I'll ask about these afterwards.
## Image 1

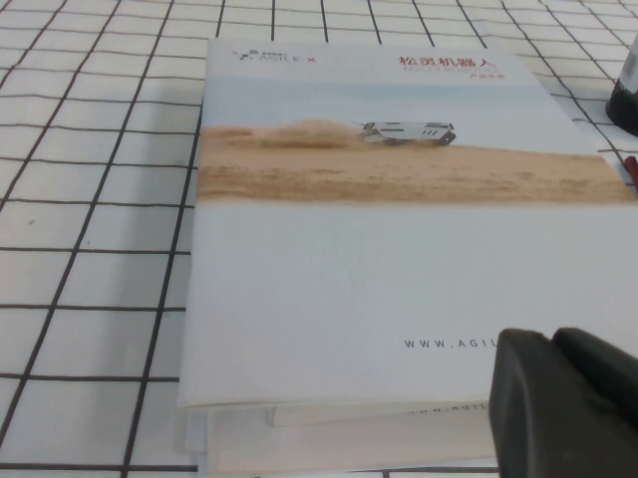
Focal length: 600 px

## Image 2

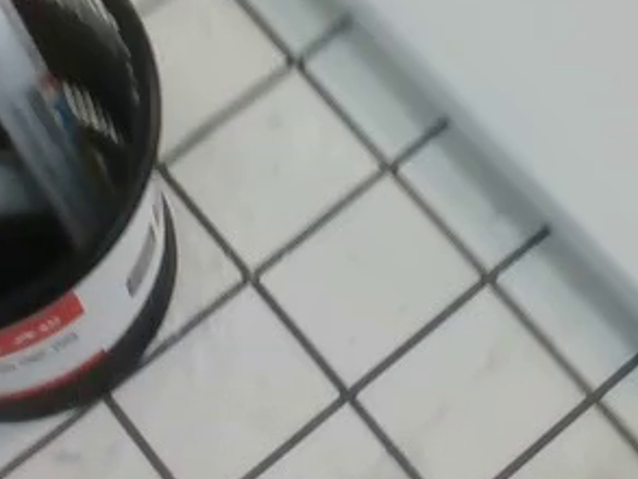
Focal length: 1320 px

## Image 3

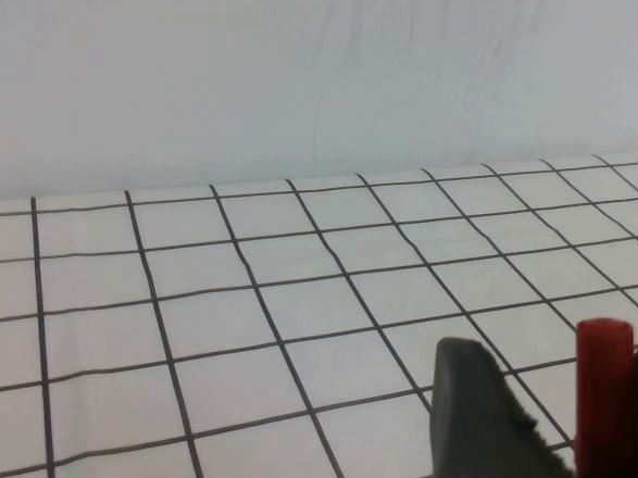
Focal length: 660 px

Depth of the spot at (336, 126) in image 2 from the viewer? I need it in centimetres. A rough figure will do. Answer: Looks like 36 centimeters.
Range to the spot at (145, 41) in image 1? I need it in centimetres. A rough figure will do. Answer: I'd estimate 53 centimeters.
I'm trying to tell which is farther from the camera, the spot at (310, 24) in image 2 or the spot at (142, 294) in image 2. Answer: The spot at (310, 24) in image 2, I'd say.
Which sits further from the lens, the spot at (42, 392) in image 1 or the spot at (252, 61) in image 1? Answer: Farther: the spot at (252, 61) in image 1
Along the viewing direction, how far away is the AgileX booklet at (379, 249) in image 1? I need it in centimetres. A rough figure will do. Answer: I'd say 26 centimeters.
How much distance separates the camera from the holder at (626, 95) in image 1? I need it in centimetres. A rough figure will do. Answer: Estimated at 43 centimeters.
